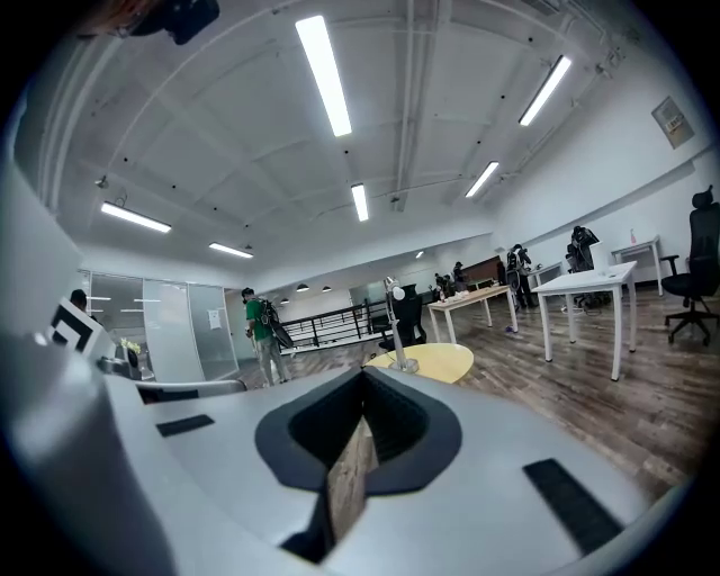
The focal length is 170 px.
Point 470,167 nearer to the lens than point 296,240?
a) Yes b) No
=> a
Along the viewing direction, how far away is point 327,357?
a) 21.3 feet b) 60.1 feet c) 35.7 feet d) 12.7 feet
=> d
Which is nearest the camera out of point 320,307 and point 408,194?
a) point 408,194 b) point 320,307
=> a
Is distance camera to point 361,278 smaller than 37 feet?
a) No b) Yes
=> b
